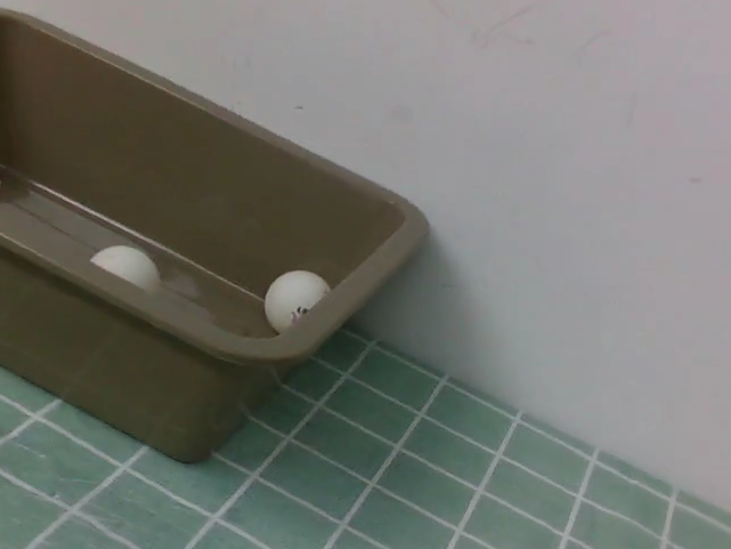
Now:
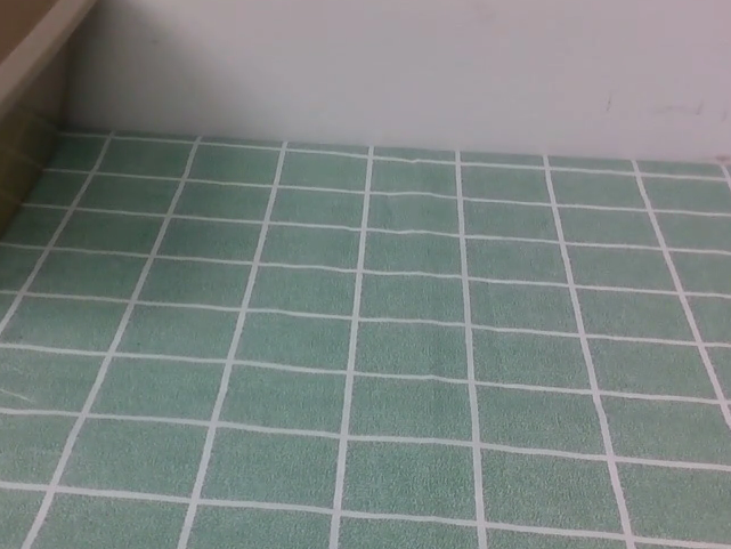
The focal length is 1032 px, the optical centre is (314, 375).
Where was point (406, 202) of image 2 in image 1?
[613, 523]
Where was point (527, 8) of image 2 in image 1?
out of view
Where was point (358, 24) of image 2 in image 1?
[631, 344]
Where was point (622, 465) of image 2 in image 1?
out of view
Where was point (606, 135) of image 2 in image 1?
out of view
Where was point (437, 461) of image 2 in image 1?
out of view
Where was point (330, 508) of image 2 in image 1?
out of view
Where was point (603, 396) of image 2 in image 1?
out of view
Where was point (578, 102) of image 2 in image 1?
out of view
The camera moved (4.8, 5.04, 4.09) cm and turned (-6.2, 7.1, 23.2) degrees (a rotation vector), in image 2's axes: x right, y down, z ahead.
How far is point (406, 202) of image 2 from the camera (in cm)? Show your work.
Same point in image 1: (613, 523)
Lens distortion: small
With the camera's turn undone = (613, 523) rotated by (6.2, -7.1, -23.2) degrees = (492, 310)
Shift in y = 310 − 202 = 108 px
Pixels from centre = 310 − 375 = -65 px
Depth = (focal length × move down − pixels from centre × move ahead) / shift = (1032 × 5.04 − (-65) × 4.09) / 108 = (5201.28 − (-265.85)) / 108 = 5467.13 / 108 = 50.6 cm
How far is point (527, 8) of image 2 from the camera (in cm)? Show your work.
Same point in image 1: out of view, so can't triangulate
Estimated depth ≈ 52.1 cm
